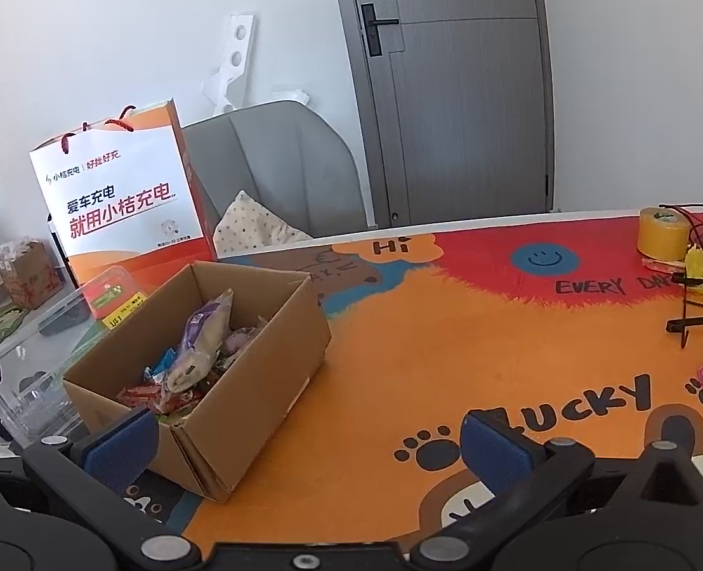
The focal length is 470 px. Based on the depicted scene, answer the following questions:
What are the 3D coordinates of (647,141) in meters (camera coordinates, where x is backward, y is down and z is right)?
(-1.159, -0.426, 0.884)

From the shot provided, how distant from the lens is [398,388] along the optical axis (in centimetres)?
44.4

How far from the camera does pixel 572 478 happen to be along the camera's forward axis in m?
0.07

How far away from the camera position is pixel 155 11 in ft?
5.68

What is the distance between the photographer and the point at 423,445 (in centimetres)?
38.1

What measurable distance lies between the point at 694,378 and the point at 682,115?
3.015 ft

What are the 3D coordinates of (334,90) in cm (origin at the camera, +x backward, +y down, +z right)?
(-194.2, -84.7, -6.3)

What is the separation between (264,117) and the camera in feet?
3.66

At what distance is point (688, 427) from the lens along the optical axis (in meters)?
0.33

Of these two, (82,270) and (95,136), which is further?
(82,270)

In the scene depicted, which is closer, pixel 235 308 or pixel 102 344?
pixel 102 344

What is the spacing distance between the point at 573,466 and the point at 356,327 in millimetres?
460

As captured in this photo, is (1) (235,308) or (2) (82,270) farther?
(2) (82,270)

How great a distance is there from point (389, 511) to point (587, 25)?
170.2 cm

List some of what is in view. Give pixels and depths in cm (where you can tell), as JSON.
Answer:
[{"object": "open cardboard box", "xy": [255, 380], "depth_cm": 36.5}, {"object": "purple-and-clear snack bag", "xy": [202, 342]}]

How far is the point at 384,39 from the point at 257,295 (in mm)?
1722

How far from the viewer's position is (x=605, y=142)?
1.46m

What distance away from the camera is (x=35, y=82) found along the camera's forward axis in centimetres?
185.1
